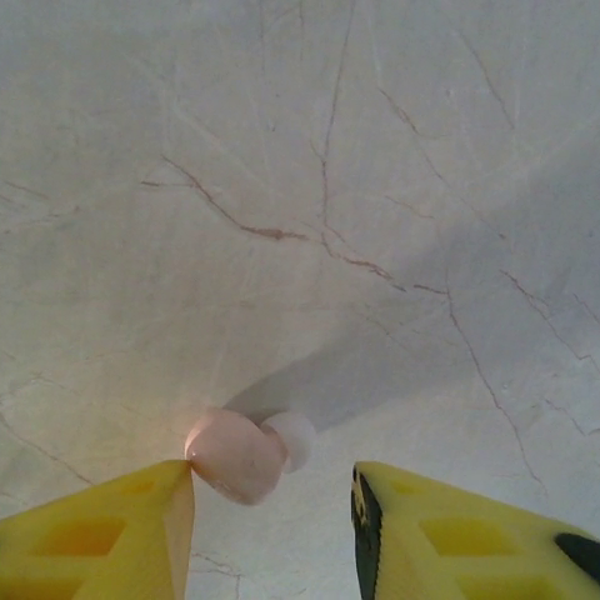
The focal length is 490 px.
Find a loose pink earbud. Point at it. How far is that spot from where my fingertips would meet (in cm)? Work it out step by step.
Where the fingertips would meet: pixel (273, 486), depth ≈ 9.3 cm
Loose pink earbud: pixel (235, 456), depth ≈ 9.4 cm
Forward = object depth - fingertip depth = 9.4 - 9.3 = 0.1 cm
Right of the fingertips ≈ -0.7 cm
Down from the fingertips ≈ -0.5 cm
Straight-line distance = sqrt(forward^2 + right^2 + down^2) = sqrt(0.1^2 + (-0.7)^2 + (-0.5)^2) = 0.9 cm
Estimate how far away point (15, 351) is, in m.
0.080
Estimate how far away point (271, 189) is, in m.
0.085
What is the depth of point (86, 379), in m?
0.087
